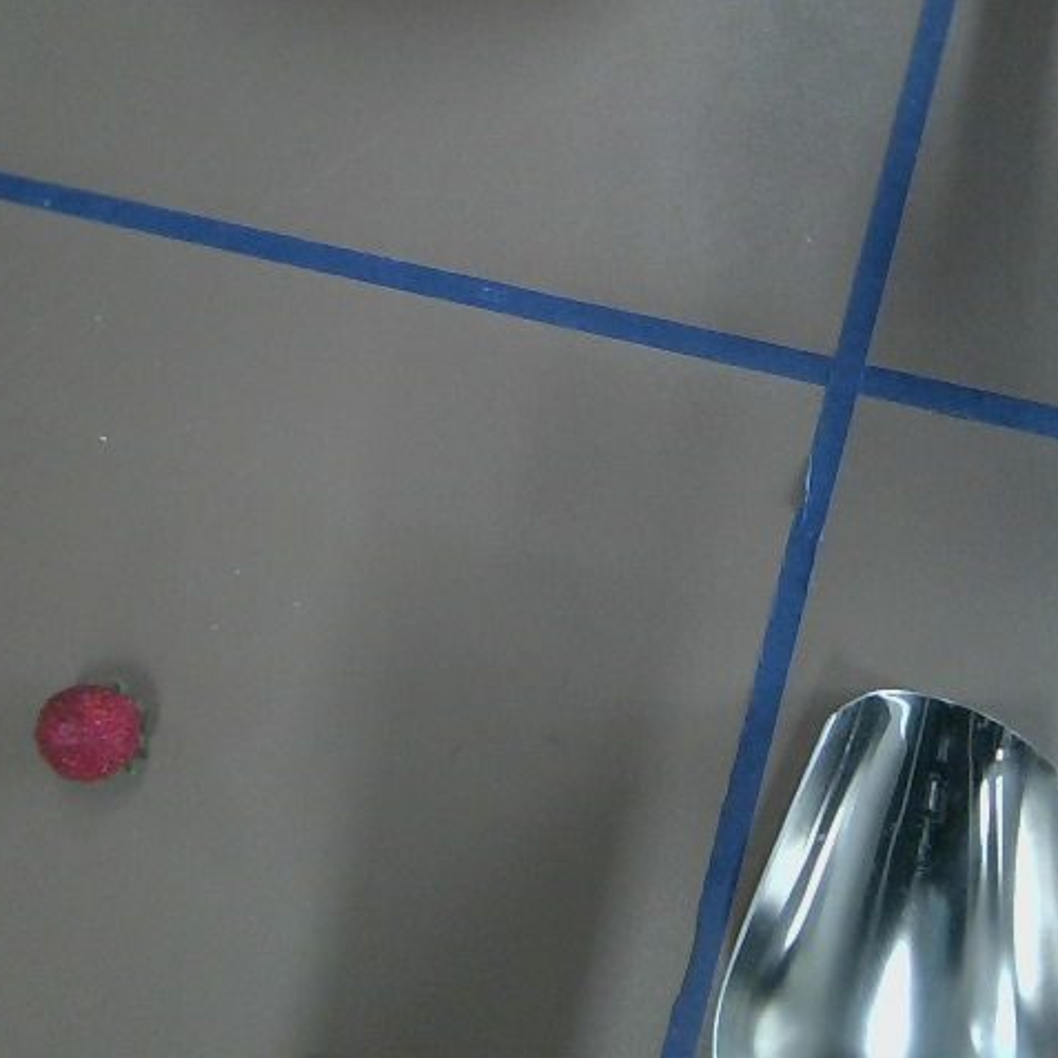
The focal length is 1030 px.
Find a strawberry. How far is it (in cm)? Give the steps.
Pixel: (87, 730)
Endpoints: (90, 684), (90, 781)
Size in pixels = 781 - 684 = 97 px
Real size ≈ 3.1 cm
Distance from the camera = focal length * real size / size in pixels = 1030 * 3.1 / 97 = 32.9 cm
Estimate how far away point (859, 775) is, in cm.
31.4
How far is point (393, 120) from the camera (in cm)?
35.9
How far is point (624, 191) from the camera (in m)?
0.349
